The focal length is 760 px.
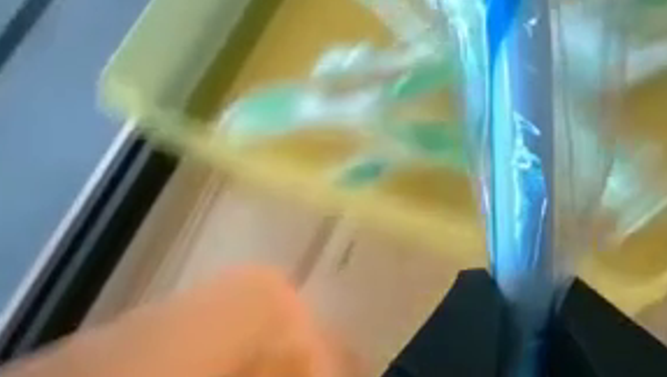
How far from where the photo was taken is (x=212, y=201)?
38.2 cm

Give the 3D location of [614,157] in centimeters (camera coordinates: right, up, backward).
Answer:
(11.6, 1.3, -29.7)

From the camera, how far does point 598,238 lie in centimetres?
26.4

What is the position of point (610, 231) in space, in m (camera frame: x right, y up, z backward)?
(0.101, -0.016, -0.264)

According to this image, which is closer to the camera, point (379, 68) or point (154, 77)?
point (379, 68)

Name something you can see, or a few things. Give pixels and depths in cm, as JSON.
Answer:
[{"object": "blue toothbrush", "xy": [500, 47], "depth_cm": 9.8}, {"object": "handle", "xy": [507, 315], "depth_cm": 9.3}]

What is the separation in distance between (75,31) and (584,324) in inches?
74.09

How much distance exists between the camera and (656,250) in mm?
253

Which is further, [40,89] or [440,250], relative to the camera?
[40,89]

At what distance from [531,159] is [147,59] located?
11.46 inches

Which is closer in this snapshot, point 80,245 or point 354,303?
point 354,303

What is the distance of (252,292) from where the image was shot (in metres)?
0.296

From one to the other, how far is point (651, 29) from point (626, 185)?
0.322ft

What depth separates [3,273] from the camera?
1.585 m

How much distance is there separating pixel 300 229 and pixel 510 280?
26.6cm

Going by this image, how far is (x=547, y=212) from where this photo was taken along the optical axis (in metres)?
0.095

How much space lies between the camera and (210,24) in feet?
1.255

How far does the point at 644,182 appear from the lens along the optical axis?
26.2 centimetres
